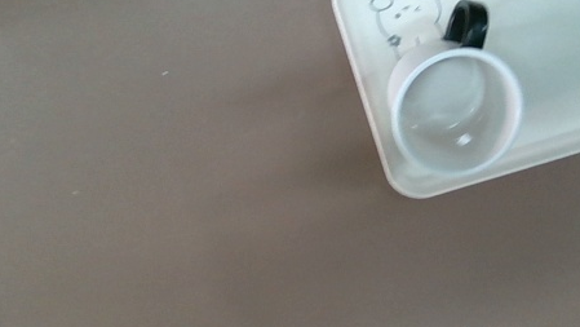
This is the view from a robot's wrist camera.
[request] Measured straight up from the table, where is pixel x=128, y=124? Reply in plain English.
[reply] Its height is 0.000 m.
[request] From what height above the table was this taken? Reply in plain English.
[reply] The camera is at 0.431 m.
